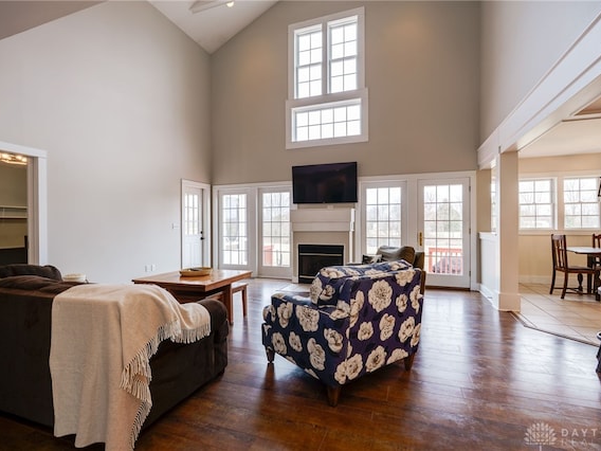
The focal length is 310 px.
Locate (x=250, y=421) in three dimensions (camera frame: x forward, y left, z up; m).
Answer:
(1.91, 0.31, -1.22)

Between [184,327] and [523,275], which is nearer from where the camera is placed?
[184,327]

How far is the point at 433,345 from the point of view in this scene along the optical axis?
3122mm

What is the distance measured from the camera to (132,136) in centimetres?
533

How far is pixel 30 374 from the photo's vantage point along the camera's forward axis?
1819mm

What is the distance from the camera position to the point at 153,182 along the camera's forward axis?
5765mm

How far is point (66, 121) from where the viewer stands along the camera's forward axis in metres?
4.32

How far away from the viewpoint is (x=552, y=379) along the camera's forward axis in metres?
2.40

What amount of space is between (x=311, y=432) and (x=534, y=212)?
21.9ft

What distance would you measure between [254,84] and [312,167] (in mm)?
2449

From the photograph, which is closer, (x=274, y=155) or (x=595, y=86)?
(x=595, y=86)

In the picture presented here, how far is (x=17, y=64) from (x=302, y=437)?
16.6ft

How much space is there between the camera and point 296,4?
21.4 feet

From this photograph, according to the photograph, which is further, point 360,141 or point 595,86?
point 360,141

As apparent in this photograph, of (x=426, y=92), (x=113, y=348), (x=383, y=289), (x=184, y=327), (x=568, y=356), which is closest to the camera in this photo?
(x=113, y=348)

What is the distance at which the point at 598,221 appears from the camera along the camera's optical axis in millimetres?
5894

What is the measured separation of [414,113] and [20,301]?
19.9ft

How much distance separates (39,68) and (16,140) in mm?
1008

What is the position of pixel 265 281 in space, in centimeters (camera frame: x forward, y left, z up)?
(658, 75, -119)

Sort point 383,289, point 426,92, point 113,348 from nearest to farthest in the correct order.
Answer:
1. point 113,348
2. point 383,289
3. point 426,92

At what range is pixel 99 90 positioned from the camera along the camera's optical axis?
4773 millimetres

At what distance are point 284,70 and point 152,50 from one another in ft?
8.42

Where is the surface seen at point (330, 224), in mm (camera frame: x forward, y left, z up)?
(6193, -613, 11)
